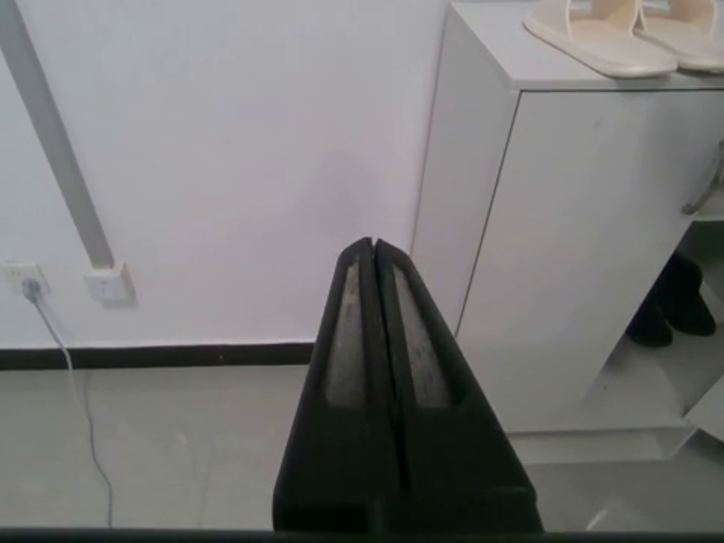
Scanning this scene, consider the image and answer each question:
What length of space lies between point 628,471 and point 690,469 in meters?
0.140

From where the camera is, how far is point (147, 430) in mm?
1056

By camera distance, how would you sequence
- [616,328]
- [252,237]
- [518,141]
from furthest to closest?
[252,237], [616,328], [518,141]

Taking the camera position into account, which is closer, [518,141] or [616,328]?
[518,141]

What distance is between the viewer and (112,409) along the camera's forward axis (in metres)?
1.086

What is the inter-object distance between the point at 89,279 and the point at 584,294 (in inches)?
34.52

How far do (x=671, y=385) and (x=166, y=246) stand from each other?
3.501ft

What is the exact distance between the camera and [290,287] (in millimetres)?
1042

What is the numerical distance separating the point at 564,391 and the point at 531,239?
38.9cm

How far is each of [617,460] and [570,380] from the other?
0.395m

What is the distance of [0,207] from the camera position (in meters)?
0.847

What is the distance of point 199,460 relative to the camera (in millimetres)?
1020

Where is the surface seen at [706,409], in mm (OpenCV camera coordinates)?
(646, 260, 959)

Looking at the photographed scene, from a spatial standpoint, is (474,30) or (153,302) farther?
(153,302)

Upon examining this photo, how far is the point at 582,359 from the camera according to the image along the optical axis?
810mm

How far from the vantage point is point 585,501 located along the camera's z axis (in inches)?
40.65

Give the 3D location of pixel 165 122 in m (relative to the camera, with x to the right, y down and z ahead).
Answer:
(-0.317, -0.239, 0.776)

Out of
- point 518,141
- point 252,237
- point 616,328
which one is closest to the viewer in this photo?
point 518,141

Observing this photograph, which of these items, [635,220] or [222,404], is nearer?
[635,220]

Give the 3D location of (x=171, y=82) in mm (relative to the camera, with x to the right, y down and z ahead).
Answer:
(-291, -288, 735)

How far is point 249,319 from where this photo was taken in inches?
43.13

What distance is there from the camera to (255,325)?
3.650 ft

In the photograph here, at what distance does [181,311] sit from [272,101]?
1.715ft
